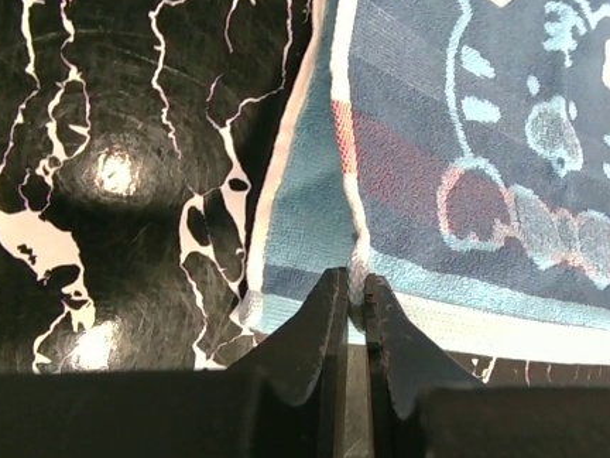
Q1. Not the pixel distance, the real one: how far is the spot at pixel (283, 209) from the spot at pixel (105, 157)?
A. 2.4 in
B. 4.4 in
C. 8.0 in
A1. A

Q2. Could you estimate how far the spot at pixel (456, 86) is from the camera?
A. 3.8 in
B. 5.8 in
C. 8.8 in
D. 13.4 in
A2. C

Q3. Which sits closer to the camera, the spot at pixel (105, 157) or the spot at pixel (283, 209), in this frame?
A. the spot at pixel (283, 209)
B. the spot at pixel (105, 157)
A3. B

